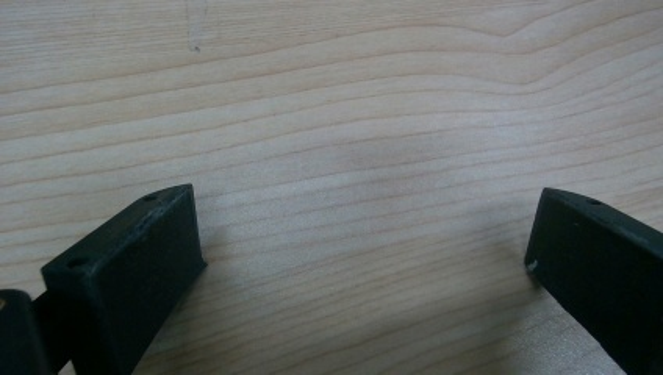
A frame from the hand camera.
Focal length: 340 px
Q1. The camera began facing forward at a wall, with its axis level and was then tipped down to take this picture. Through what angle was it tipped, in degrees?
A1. 65 deg

